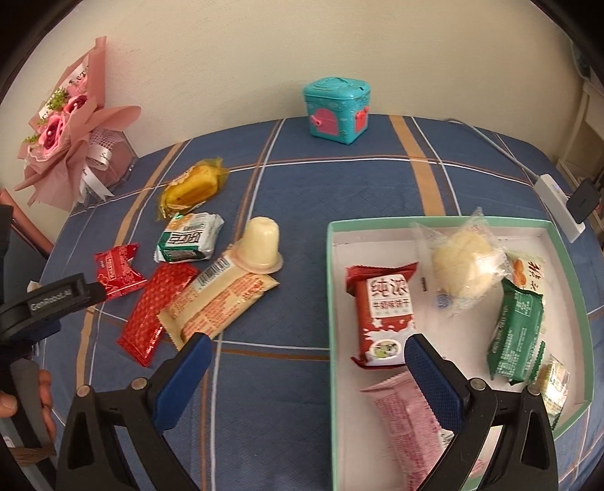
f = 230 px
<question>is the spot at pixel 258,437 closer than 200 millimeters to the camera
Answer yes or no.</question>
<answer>Yes</answer>
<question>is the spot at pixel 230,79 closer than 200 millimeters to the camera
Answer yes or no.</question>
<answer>No</answer>
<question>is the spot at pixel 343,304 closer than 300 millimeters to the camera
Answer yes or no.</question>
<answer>Yes</answer>
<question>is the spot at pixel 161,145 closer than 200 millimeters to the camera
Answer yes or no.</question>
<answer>No</answer>
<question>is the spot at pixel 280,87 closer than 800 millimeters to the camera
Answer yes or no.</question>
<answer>Yes</answer>
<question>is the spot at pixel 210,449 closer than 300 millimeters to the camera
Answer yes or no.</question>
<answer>Yes</answer>
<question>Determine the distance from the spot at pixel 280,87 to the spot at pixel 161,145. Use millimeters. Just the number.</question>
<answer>301</answer>
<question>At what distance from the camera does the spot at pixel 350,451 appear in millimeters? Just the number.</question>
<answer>129</answer>
